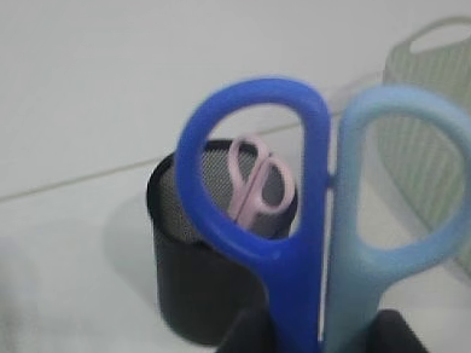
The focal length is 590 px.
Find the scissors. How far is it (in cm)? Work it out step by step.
Location: (248, 202)
Endpoints: (260, 138), (260, 214)
Size in pixels = 214 - 138 = 76 px
Real size ≈ 4.6 cm
Distance from the camera = focal length · real size / size in pixels = 590 · 4.6 / 76 = 35.7 cm
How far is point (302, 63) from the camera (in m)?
0.578
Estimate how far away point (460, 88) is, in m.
0.534
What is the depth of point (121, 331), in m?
0.378
